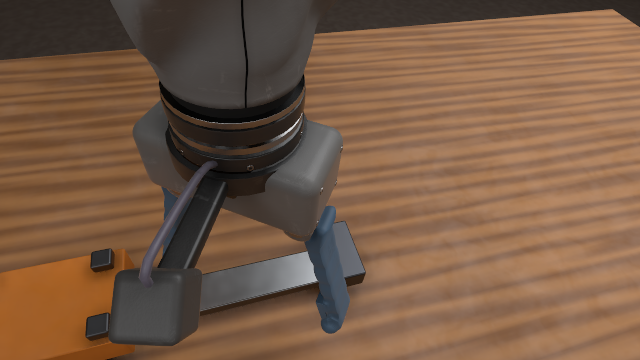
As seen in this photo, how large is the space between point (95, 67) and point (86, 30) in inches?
71.56

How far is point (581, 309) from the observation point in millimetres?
385

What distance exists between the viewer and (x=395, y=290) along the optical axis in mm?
382

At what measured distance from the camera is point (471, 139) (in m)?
0.533

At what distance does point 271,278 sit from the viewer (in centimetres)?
36.7

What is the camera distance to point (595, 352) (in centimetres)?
35.9

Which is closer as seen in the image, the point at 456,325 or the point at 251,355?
the point at 251,355

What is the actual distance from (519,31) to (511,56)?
10.0cm

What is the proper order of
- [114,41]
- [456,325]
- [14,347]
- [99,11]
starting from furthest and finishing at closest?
[99,11] → [114,41] → [456,325] → [14,347]

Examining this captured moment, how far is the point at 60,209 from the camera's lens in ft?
1.343

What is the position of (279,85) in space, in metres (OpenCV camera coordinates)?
(-0.015, -0.036, 0.148)

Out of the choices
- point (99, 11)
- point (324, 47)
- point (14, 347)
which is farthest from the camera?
point (99, 11)

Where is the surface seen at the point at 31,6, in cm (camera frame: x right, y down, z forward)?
(-158.0, -95.0, 213.0)

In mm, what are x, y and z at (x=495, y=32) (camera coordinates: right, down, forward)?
(329, -277, 730)

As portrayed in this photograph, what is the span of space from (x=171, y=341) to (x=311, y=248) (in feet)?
0.370

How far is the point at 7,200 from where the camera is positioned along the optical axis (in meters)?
0.411

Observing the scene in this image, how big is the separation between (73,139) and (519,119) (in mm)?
601

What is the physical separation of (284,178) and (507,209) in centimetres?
37.2

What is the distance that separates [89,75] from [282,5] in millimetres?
542

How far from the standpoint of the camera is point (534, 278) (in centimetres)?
40.3

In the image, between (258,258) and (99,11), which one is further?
(99,11)

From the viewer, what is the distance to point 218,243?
399 millimetres

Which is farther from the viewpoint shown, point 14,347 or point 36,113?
point 36,113
